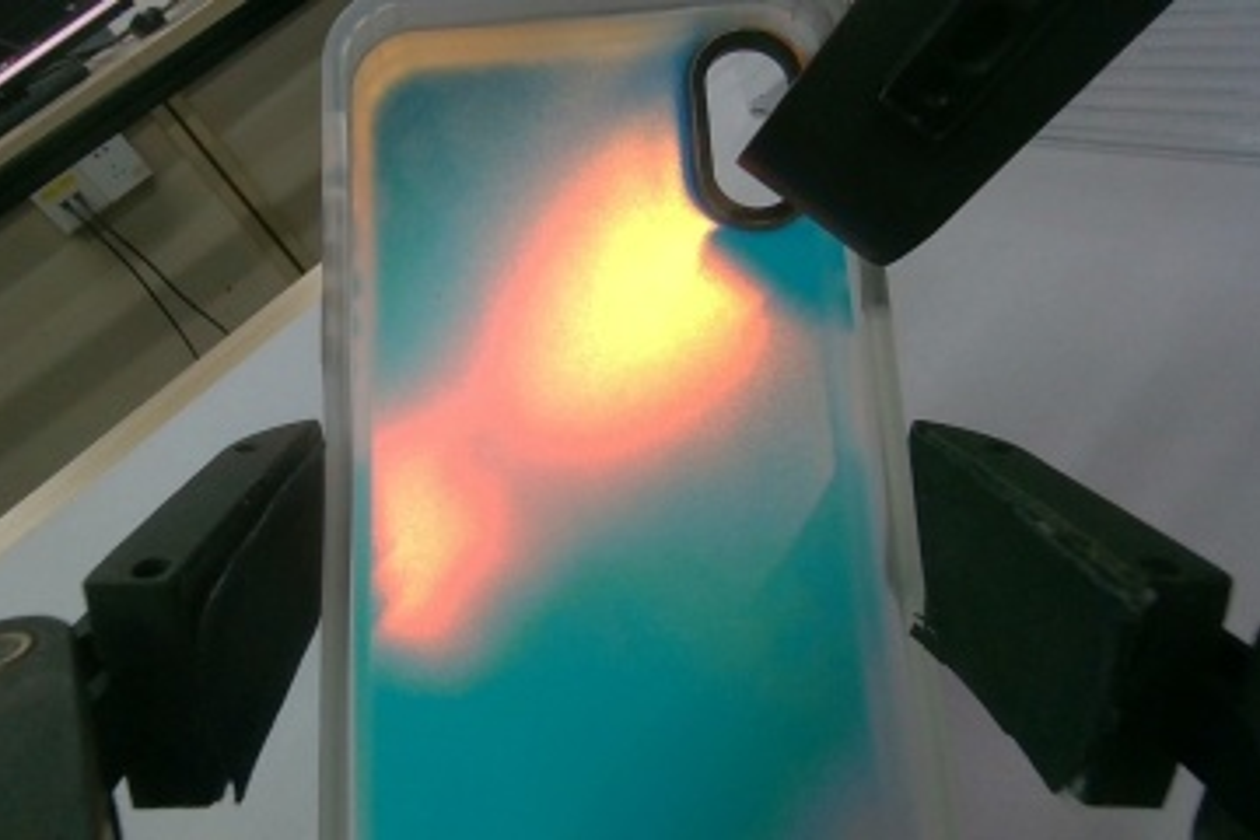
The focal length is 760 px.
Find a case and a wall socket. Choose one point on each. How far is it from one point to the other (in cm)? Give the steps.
Case: pixel (614, 624), depth ≈ 8.7 cm
Wall socket: pixel (110, 173), depth ≈ 122.4 cm
Difference in the image plane ≈ 82.5 cm
Depth difference = 122.4 − 8.7 = 113.7 cm
Total distance = √(difference in the image plane² + depth difference²) = √(82.5² + 113.7²) = 140.5 cm
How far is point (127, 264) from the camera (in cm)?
130.0
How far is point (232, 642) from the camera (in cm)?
6.8
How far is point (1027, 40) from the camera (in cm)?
7.4
